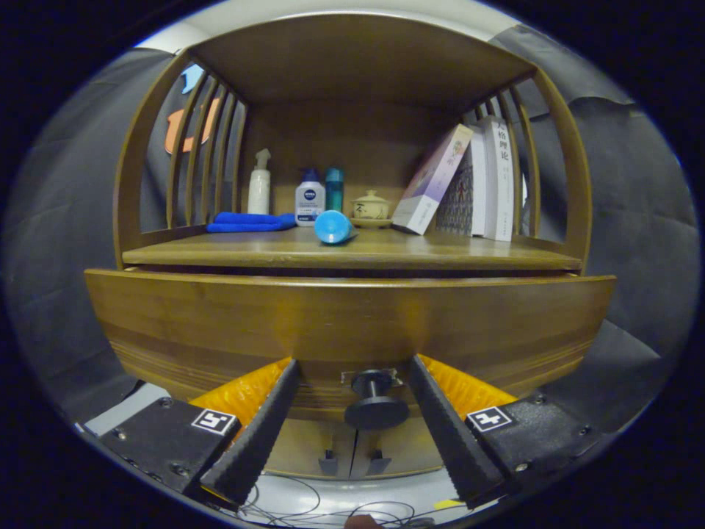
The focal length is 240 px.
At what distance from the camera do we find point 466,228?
37.2 centimetres

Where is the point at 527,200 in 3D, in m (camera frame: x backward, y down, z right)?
(-0.289, -0.121, 0.282)

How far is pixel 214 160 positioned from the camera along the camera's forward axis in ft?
1.137

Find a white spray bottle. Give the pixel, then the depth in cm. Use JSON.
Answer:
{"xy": [259, 191], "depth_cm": 43.0}

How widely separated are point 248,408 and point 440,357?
0.127 metres

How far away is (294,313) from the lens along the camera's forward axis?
0.134 meters

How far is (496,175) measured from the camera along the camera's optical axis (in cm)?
31.0

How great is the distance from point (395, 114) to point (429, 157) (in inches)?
6.82

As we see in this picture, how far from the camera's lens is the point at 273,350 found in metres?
0.139

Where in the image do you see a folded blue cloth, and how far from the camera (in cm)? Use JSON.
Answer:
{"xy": [248, 222], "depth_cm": 35.6}

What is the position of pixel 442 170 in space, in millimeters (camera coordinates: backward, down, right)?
(-315, -164, 137)

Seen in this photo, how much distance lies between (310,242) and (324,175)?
0.315 metres

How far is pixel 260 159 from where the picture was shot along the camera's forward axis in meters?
0.428

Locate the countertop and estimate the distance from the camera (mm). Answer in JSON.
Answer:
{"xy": [347, 253], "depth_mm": 165}

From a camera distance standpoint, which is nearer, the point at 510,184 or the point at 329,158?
the point at 510,184

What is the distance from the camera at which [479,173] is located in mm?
332

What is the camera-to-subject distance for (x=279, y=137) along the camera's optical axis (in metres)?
0.443

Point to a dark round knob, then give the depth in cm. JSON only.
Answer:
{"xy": [377, 406], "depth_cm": 10.2}

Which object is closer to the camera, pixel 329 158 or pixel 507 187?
pixel 507 187

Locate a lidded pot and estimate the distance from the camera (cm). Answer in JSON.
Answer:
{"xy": [370, 207], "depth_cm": 41.8}

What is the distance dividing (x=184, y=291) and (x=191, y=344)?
0.164 feet

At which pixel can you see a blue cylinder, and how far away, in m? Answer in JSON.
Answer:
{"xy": [333, 226], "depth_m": 0.199}

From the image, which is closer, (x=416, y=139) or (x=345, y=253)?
(x=345, y=253)
